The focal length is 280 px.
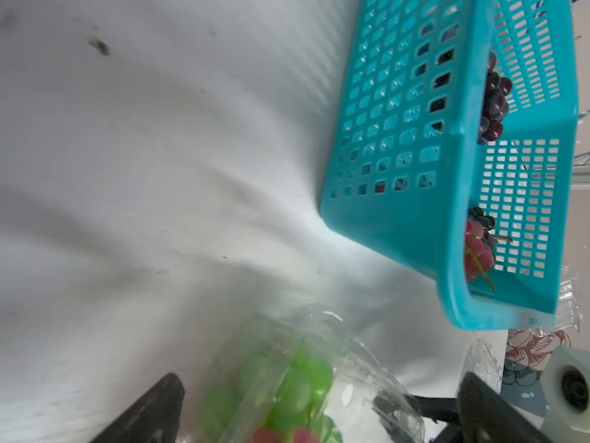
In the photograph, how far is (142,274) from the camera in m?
0.128

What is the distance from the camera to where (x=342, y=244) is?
0.695 feet

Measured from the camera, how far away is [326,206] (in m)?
0.182

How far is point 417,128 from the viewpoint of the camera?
0.122m

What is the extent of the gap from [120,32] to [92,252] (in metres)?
0.082

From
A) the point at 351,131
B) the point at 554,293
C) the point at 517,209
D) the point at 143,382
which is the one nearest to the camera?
the point at 143,382

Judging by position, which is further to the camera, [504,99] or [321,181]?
[504,99]

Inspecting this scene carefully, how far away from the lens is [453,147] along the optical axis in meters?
0.094

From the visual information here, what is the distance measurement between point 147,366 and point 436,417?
0.585 ft

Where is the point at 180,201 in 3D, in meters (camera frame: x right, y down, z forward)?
(-0.052, -0.009, 0.136)

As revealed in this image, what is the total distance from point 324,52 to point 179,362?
0.191m

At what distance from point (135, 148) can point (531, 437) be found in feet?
0.511

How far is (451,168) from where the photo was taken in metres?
0.094

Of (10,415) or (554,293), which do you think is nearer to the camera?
(10,415)

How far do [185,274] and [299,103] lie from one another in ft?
0.373

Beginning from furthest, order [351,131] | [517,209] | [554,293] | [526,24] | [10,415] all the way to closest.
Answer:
1. [517,209]
2. [554,293]
3. [526,24]
4. [351,131]
5. [10,415]

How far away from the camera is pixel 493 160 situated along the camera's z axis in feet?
1.205

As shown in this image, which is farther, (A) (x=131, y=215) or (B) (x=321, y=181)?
(B) (x=321, y=181)

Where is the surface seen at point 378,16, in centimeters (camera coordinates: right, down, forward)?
(5.3, -12.1, 17.5)

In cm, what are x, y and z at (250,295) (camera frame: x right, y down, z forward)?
(-2.5, 4.0, 16.3)

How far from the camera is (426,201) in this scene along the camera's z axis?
0.108m

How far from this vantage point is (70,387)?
0.379 feet

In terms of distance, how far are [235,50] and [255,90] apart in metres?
0.019
